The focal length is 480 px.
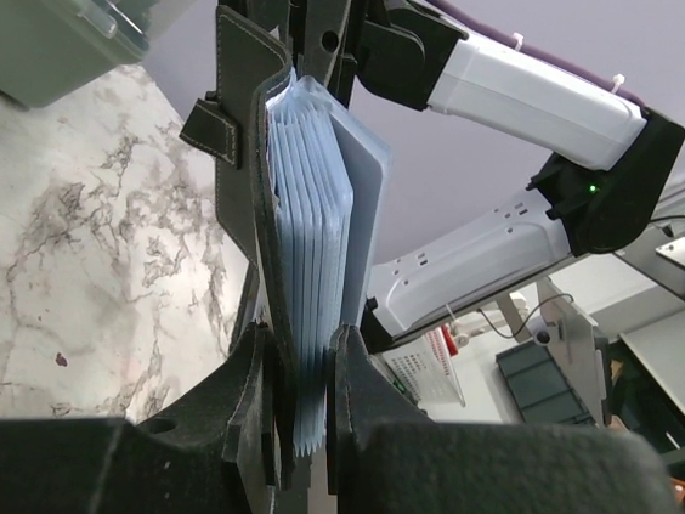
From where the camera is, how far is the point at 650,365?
2.647 metres

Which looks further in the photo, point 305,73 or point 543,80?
point 543,80

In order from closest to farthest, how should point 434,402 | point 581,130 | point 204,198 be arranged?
point 581,130
point 204,198
point 434,402

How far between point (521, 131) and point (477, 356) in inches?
106.41

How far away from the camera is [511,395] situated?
8.711 ft

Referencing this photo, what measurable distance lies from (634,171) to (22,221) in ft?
1.530

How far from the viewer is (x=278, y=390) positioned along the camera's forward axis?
107mm

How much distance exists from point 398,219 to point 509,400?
2203 mm

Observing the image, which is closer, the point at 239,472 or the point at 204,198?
the point at 239,472

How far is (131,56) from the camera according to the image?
35.0cm

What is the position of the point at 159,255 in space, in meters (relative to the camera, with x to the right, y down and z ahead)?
(-0.177, -0.001, 0.455)

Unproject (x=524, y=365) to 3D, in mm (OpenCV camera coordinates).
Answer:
(1033, 617, 2712)

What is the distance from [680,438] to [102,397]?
3003mm

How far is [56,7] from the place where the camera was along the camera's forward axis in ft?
0.997

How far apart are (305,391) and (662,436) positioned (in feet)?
10.087

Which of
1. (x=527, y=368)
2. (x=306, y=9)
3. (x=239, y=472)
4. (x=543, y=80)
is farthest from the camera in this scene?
(x=527, y=368)

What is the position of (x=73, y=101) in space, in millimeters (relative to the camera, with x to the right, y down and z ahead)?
(-257, -148, 448)

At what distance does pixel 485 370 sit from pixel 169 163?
260.7cm

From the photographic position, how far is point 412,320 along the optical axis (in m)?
0.488

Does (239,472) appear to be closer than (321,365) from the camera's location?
Yes

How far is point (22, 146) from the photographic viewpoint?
0.357m

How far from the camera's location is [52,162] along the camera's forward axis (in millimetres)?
380

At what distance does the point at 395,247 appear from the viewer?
0.819 m
